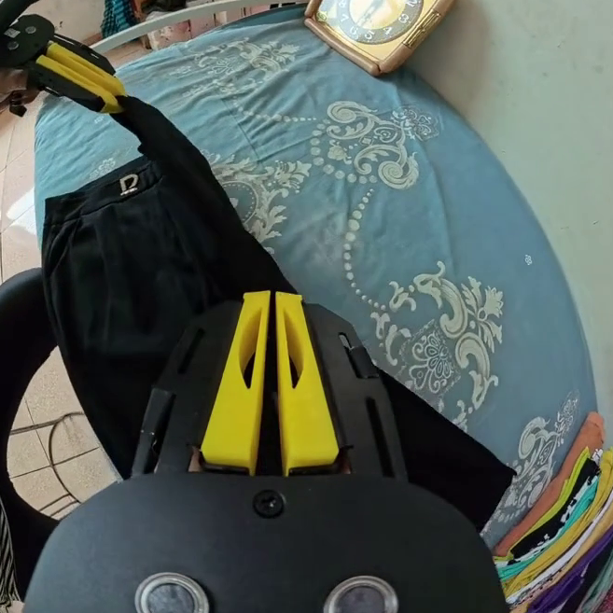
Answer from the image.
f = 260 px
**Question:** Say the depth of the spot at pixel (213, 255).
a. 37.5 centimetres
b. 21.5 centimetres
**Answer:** a

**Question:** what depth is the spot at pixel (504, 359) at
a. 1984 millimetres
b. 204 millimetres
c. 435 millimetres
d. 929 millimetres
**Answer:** c

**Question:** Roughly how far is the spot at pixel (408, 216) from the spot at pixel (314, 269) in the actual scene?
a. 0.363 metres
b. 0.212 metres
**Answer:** b

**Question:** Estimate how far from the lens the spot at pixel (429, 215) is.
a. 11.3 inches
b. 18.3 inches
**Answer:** b

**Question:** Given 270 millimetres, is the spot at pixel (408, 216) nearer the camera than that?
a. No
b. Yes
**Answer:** a

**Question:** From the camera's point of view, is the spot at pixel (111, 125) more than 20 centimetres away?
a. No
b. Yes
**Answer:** b

